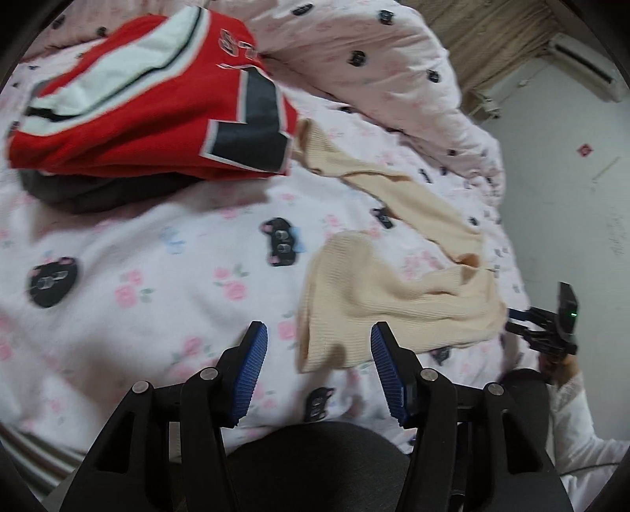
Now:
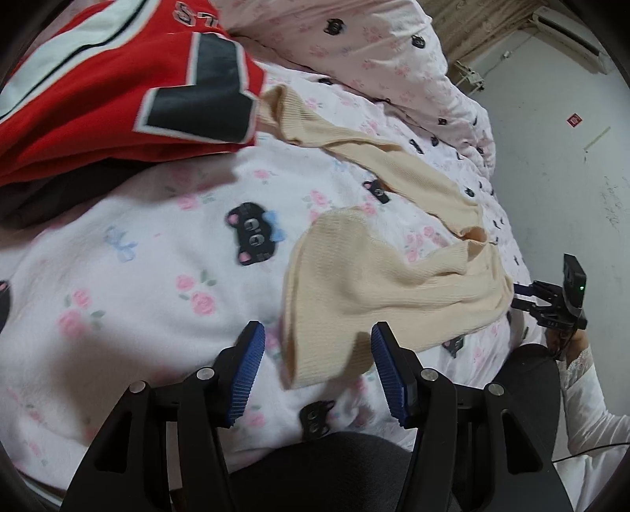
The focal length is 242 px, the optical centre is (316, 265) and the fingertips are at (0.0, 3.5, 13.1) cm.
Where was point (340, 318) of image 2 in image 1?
[344, 318]
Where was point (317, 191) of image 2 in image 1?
[332, 215]
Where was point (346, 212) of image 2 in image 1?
[355, 234]
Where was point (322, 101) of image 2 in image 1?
[342, 131]
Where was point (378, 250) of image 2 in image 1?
[379, 267]
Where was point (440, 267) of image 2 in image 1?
[432, 286]
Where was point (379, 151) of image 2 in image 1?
[389, 182]
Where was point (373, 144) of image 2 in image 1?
[384, 175]
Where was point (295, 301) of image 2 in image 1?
[311, 301]
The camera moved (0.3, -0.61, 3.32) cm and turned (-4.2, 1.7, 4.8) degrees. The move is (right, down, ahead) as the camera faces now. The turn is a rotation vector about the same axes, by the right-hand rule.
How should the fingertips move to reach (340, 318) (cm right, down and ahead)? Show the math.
Match in image 1: (344, 318)
Lens distortion: small
With the camera's turn undone = (344, 318) rotated by (4.2, -1.7, -4.8) degrees = (340, 297)
Shift in y = 297 - 318 = -21 px
Pixels from centre = 297 - 265 = 32 px
Depth = (focal length * move down - pixels from centre * move ahead) / shift = (242 * (-0.61) - 32 * 3.32) / (-21) = (-147.62 - 106.24) / (-21) = -253.86 / (-21) = 12.1 cm
Right of the camera = (x - centre x) * depth / focal length = (340 - 316) * 12.1 / 242 = 1.2 cm
Down from the camera = (y - centre y) * depth / focal length = (318 - 265) * 12.1 / 242 = 2.6 cm
From the fingertips = (right, down, depth) - fingertips = (1.2, 2.6, 12.1) - (0.0, 3.5, 13.1) = (1.2, -0.9, -1.0) cm
Between the fingers? maybe
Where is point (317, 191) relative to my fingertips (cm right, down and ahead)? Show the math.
Match in image 1: (332, 215)
Lens distortion: small
With the camera's turn undone = (332, 215) rotated by (4.2, -1.7, -4.8) degrees = (320, 195)
Shift in y = 195 - 191 = 4 px, too small to triangulate
Depth by eye: about 15.9 cm
Right of the camera = (x - centre x) * depth / focal length = (317 - 316) * 15.9 / 242 = 0.1 cm
Down from the camera = (y - centre y) * depth / focal length = (191 - 265) * 15.9 / 242 = -4.9 cm
From the fingertips = (right, down, depth) - fingertips = (0.1, -4.9, 15.9) - (0.0, 3.5, 13.1) = (0.1, -8.4, 2.8) cm
Between the fingers? no
